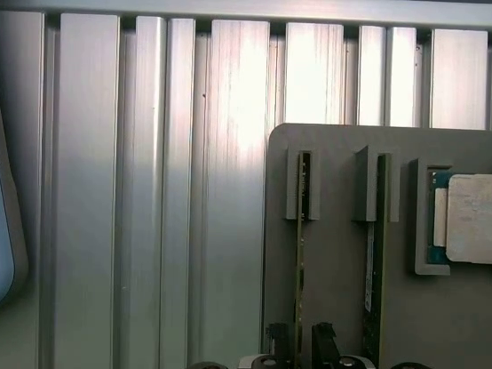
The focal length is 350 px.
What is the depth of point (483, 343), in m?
0.18
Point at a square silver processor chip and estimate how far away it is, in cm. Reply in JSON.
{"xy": [486, 221], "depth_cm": 16.9}
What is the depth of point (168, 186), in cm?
18.6
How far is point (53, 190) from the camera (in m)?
0.18
